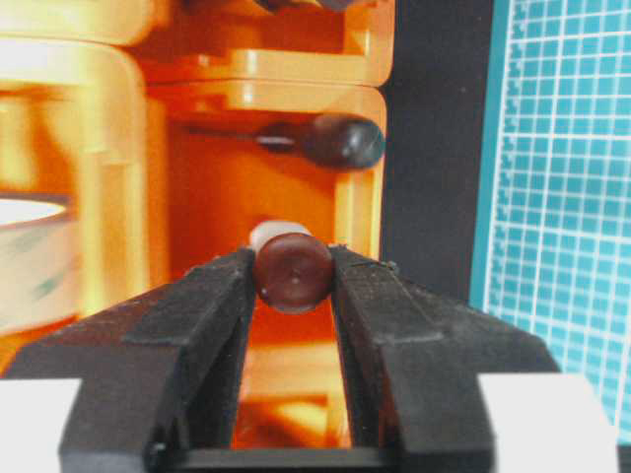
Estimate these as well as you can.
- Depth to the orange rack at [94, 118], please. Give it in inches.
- 6.2 in
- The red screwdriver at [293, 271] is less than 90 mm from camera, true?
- no
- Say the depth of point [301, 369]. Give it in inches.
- 9.1 in
